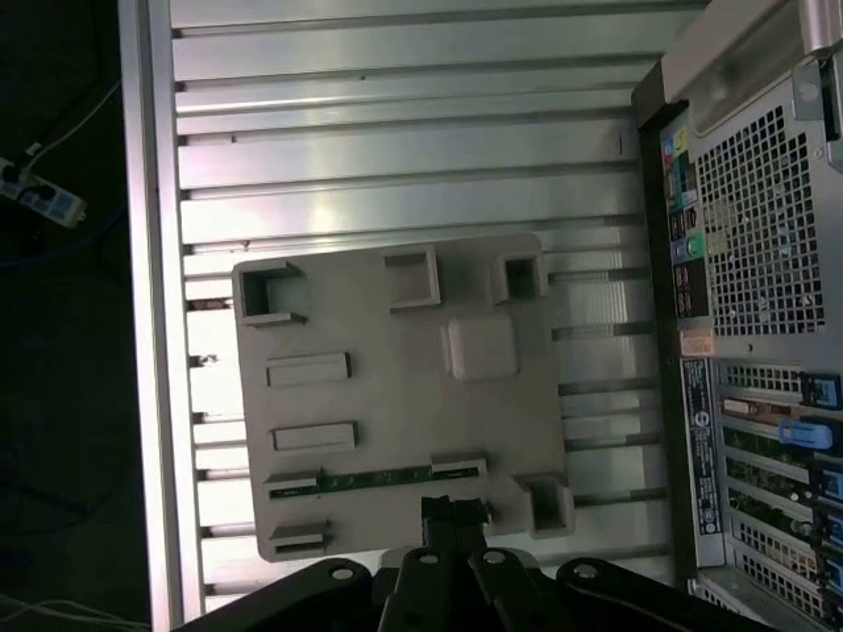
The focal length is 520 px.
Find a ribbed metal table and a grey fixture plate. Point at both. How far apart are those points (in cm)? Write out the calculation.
Ribbed metal table: at (394, 157), depth: about 37.4 cm
Grey fixture plate: at (394, 396), depth: about 35.9 cm
Difference across the image: about 17.0 cm
Depth difference = 37.4 - 35.9 = 1.5 cm
Distance = sqrt(difference across the image^2 + depth difference^2) = sqrt(17.0^2 + 1.5^2) = 17.1 cm
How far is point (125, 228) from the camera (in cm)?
117.9
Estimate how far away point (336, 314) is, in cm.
36.1
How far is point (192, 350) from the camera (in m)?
0.365
